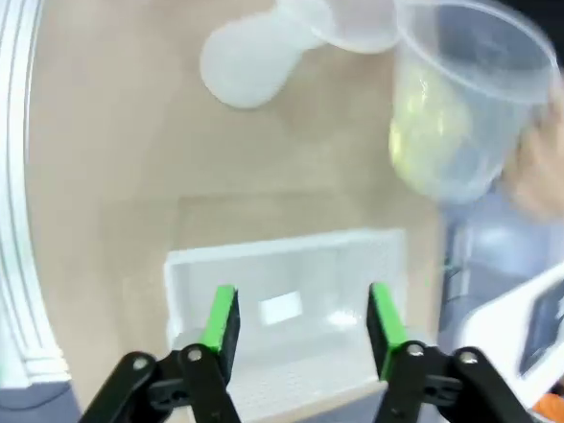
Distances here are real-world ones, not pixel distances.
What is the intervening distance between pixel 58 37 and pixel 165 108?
159 mm

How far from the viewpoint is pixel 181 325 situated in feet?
1.303

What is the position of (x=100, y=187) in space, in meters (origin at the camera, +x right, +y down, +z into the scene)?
(-0.199, -0.027, 0.345)

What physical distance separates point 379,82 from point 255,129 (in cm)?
20.7

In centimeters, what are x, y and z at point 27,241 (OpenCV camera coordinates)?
(-29.3, 3.3, 32.3)

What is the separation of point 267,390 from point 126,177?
0.338 m

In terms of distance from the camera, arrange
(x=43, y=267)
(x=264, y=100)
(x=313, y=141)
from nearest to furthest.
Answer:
(x=43, y=267) < (x=264, y=100) < (x=313, y=141)

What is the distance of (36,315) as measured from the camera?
1.131ft

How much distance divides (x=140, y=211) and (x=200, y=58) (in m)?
0.189

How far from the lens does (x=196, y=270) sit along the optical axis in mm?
399

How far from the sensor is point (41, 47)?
0.958ft

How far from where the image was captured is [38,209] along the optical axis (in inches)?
12.50

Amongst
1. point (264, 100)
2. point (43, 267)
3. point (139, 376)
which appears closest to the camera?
point (139, 376)

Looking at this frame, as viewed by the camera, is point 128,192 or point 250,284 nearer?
point 128,192

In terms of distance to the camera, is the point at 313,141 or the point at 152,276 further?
the point at 313,141

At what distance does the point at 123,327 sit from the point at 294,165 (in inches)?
11.50

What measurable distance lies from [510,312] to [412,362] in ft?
2.819

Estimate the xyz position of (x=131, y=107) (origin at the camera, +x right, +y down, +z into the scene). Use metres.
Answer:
(-0.166, -0.115, 0.348)

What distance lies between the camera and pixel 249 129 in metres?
0.406

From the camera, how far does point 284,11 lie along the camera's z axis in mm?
234

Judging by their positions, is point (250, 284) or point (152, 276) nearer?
point (152, 276)

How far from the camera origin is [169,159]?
372 millimetres

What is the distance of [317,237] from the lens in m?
0.460
